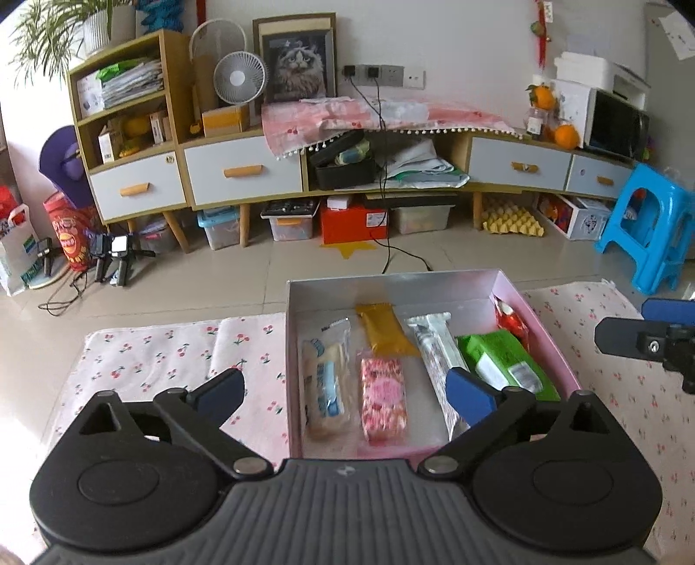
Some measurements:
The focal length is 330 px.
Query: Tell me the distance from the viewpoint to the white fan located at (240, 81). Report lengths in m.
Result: Around 0.824 m.
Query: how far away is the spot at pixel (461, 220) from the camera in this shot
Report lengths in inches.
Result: Around 48.5 in.
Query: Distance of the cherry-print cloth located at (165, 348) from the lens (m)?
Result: The camera is 0.325 m from the cherry-print cloth located at (165, 348).
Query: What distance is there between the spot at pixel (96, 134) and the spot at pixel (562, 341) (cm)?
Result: Just about 136.2 cm.
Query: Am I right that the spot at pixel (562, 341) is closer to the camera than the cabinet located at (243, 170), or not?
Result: Yes
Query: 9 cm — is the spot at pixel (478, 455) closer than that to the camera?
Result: Yes
